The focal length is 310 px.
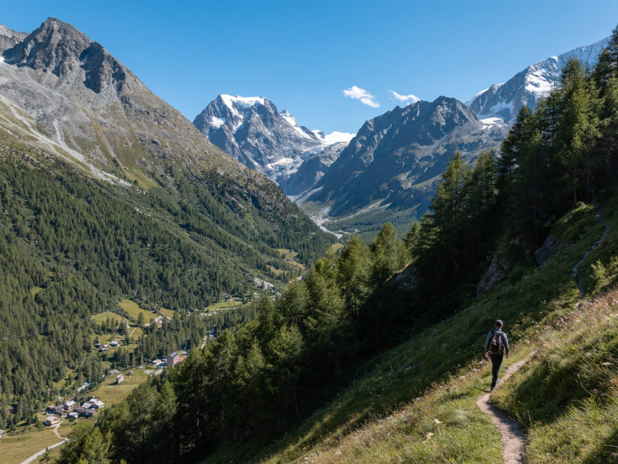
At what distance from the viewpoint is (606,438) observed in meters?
5.15

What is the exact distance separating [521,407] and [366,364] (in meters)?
29.5

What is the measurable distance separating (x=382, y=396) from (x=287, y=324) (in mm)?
24034

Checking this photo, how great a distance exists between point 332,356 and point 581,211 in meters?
30.9

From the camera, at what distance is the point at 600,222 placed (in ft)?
85.0

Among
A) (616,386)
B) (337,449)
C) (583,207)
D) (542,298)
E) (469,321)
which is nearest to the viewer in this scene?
(616,386)

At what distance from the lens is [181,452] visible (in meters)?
60.0

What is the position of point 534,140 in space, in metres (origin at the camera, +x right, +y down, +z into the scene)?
(25.51, -10.23, 33.93)

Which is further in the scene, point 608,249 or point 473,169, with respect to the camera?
point 473,169

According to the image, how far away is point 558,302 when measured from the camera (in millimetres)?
17622

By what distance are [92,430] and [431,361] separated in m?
64.7

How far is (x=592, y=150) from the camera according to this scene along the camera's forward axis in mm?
33856

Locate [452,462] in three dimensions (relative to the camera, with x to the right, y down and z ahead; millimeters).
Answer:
(3301, 5289, 6897)

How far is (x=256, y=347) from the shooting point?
37.3 meters

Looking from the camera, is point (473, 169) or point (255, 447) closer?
point (255, 447)

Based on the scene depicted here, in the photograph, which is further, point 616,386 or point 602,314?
point 602,314

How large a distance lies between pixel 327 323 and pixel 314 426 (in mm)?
13779

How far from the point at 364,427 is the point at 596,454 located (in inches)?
493

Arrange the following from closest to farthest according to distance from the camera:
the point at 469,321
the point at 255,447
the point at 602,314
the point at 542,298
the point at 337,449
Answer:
the point at 602,314 < the point at 337,449 < the point at 542,298 < the point at 469,321 < the point at 255,447

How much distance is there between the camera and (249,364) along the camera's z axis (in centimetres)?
3690

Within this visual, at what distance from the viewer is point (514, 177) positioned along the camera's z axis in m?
36.5

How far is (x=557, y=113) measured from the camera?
122 feet

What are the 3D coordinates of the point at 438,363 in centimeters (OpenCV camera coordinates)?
(864, 874, 2010)
